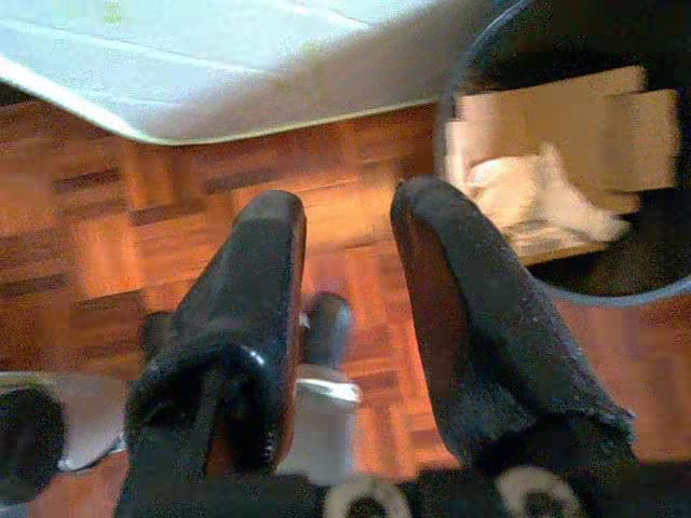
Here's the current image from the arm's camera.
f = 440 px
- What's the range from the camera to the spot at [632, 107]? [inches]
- 17.8 inches
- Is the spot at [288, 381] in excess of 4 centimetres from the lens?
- yes
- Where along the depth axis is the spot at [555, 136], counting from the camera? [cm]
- 50.3 centimetres
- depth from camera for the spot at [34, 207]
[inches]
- 27.7 inches
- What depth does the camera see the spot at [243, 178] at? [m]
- 0.679 metres
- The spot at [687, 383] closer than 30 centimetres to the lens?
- no
